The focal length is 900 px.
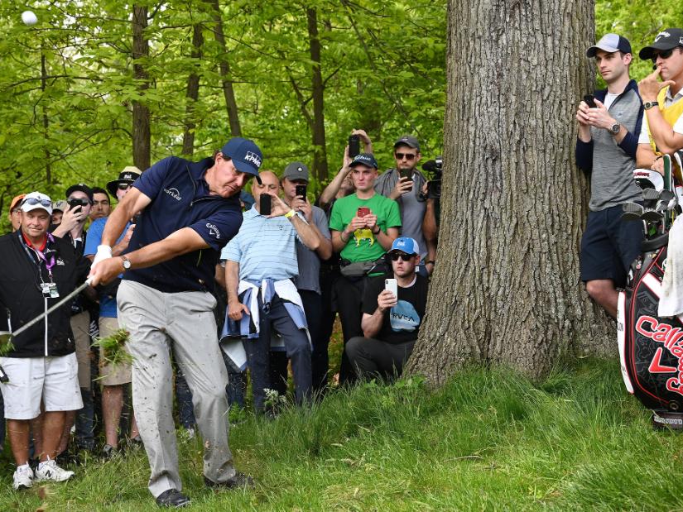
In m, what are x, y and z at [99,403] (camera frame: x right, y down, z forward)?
(-2.19, 1.34, 8.14)

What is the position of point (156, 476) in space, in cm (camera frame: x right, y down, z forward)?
(-110, 131, 531)

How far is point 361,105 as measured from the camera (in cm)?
1336

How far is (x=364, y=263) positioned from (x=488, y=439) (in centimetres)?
322

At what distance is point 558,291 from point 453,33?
6.79ft

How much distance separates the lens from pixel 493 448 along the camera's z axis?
16.6ft

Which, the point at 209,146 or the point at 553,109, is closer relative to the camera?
the point at 553,109

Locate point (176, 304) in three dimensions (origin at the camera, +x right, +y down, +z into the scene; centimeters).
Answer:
(-102, 30, 558)

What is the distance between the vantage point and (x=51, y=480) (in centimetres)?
639

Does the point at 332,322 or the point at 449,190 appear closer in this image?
the point at 449,190

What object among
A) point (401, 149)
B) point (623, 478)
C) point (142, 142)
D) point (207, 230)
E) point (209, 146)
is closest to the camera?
point (623, 478)

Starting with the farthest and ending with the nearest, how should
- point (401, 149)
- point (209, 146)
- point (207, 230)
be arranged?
point (209, 146), point (401, 149), point (207, 230)

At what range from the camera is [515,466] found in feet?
15.1

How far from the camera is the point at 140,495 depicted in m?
5.60

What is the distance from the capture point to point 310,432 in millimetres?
5778

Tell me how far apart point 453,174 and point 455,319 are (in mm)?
1085

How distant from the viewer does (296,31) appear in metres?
13.7

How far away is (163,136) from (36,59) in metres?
3.01

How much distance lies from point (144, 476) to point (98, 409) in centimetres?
242

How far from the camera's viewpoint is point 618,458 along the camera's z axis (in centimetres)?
428

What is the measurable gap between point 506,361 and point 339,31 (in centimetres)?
734

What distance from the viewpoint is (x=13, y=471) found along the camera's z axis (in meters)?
7.17

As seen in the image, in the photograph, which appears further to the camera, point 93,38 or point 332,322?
point 93,38
